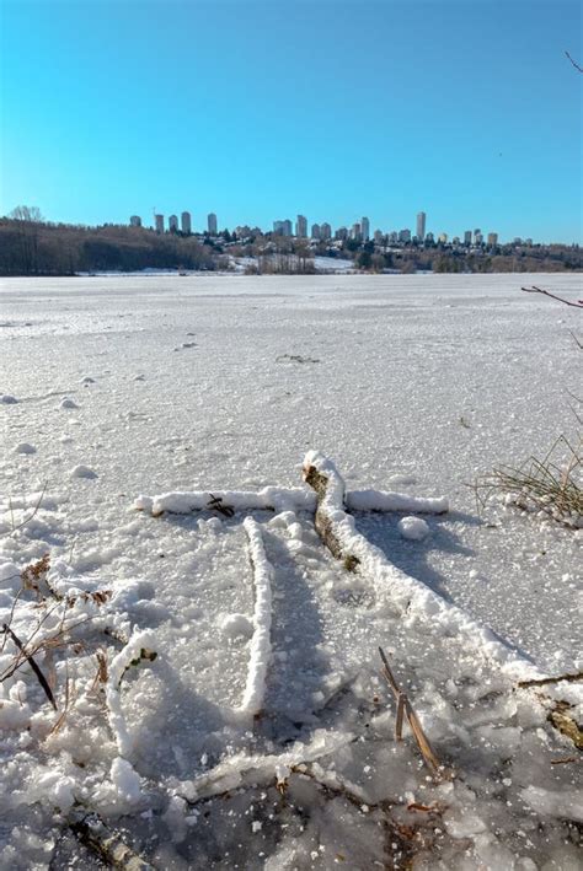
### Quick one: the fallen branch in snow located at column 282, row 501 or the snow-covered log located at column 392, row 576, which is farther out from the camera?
the fallen branch in snow

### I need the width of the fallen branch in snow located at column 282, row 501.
0.4 feet

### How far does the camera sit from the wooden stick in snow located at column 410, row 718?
6.7 feet

